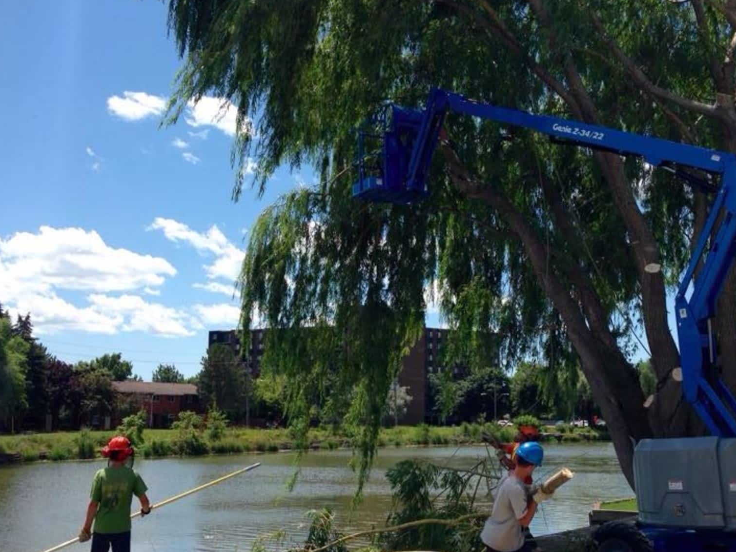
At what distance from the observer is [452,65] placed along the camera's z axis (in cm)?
1237

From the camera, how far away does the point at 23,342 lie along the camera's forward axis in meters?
62.3

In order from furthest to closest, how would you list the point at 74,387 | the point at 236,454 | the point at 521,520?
1. the point at 74,387
2. the point at 236,454
3. the point at 521,520

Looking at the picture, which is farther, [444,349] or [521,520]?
[444,349]

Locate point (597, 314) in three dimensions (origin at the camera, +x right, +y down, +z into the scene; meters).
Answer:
(3.05, 0.51, 12.33)

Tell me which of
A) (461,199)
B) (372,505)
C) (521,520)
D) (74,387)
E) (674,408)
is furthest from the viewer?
(74,387)

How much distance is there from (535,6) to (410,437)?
38078 millimetres

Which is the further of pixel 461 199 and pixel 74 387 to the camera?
pixel 74 387

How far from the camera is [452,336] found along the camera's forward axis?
15.0 metres

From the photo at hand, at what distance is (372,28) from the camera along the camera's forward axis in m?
12.0

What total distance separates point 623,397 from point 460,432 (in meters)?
5.38

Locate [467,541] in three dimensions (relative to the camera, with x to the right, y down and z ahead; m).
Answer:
(0.96, 2.54, 8.90)

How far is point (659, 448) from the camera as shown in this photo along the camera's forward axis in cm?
931

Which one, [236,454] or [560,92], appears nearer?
[560,92]

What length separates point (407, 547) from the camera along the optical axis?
30.7 feet

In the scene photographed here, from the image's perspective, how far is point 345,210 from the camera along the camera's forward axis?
500 inches

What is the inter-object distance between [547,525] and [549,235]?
736 cm

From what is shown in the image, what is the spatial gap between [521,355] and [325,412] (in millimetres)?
3373

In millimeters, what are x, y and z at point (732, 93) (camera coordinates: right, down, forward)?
(4928, -2460, 12542)

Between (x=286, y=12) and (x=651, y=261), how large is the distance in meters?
5.50

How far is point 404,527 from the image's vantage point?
8681mm

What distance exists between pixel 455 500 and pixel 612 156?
4964 mm

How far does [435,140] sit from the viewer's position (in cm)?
1161
